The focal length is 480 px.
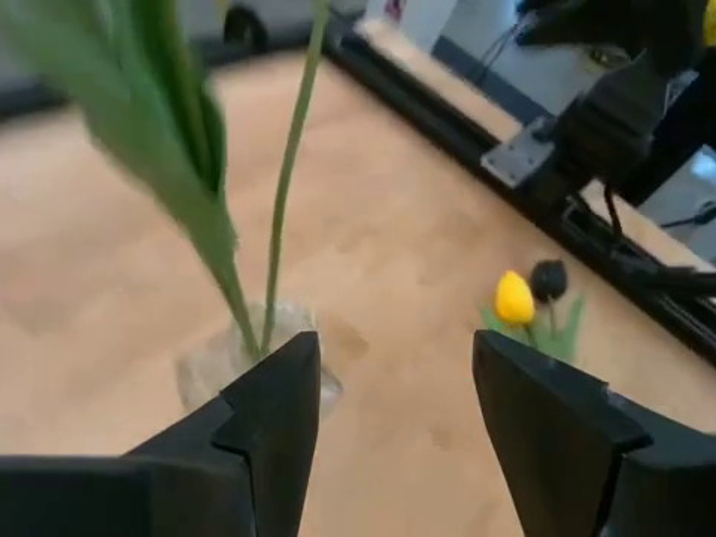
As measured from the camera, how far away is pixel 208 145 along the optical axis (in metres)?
0.126

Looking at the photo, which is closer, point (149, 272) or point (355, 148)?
point (149, 272)

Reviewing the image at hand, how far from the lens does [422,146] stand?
600 mm

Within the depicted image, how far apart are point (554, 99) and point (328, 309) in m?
2.794

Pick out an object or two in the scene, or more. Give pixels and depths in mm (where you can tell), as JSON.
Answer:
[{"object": "stems", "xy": [288, 164]}, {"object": "vase", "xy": [218, 370], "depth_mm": 244}]

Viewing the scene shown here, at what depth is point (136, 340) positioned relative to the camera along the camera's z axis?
33.6cm

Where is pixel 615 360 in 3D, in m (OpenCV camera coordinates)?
(0.255, 0.091, 0.480)

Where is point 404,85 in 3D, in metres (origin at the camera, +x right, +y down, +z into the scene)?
(0.062, -0.243, 0.644)

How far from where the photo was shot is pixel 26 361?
30.4cm

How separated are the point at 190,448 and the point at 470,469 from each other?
34.5cm

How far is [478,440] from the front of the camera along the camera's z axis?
1.238 feet

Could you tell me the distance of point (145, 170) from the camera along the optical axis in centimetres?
11.8

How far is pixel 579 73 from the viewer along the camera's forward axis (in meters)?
3.146

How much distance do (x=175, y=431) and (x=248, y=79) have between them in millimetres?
570

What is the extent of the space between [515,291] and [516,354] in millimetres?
380

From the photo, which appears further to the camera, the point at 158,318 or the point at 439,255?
the point at 439,255

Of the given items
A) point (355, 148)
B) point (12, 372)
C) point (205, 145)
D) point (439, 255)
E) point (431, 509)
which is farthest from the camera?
point (355, 148)

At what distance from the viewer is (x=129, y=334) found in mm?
337
